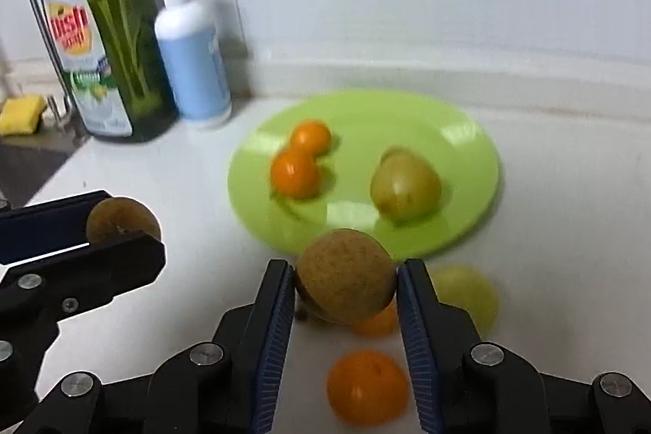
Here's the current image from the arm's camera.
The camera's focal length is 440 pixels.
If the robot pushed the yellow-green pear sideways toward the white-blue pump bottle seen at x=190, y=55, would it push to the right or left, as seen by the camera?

left

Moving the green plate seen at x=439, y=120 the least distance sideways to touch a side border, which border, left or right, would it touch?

right

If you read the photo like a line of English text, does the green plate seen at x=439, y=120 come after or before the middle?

after

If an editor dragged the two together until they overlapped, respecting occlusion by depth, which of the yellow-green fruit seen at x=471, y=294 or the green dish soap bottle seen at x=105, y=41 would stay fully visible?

the yellow-green fruit

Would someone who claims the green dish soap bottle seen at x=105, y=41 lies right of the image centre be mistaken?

yes

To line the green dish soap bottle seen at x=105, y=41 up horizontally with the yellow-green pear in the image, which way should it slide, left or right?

right

